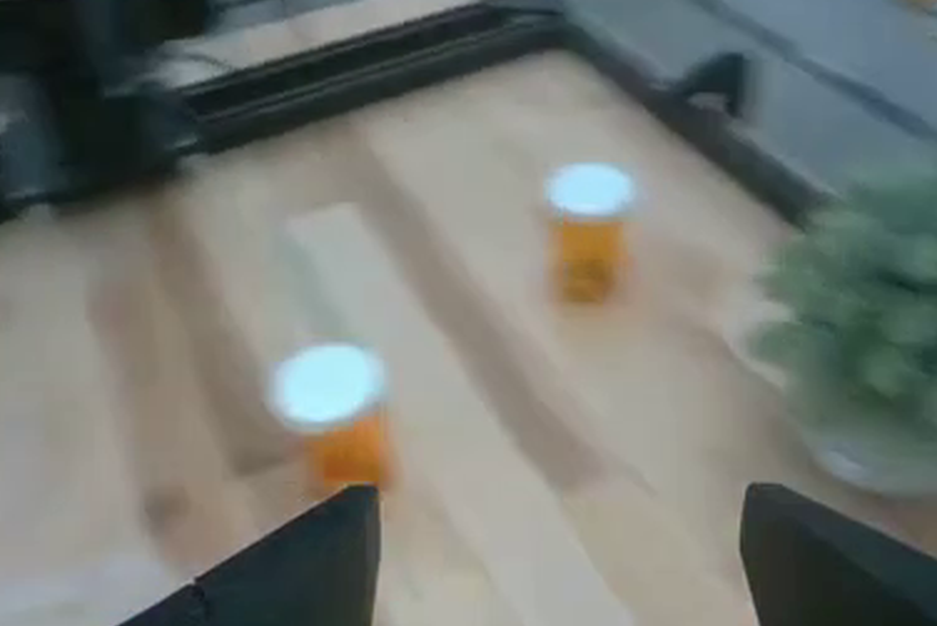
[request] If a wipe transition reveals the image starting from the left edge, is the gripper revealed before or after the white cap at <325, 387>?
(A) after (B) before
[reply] A
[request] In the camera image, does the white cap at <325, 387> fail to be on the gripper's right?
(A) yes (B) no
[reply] A
